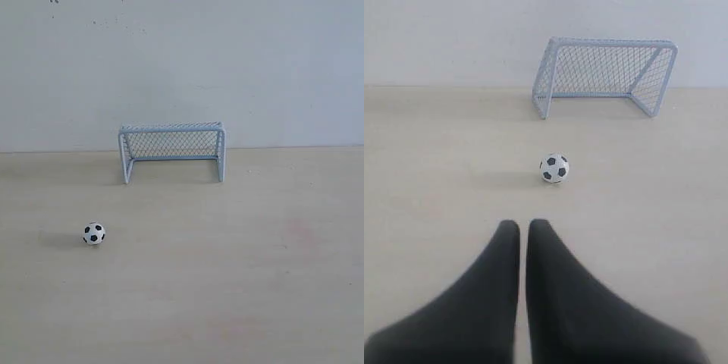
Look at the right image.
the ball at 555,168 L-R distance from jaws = 3.3 cm right
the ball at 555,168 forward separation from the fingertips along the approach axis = 30.2 cm
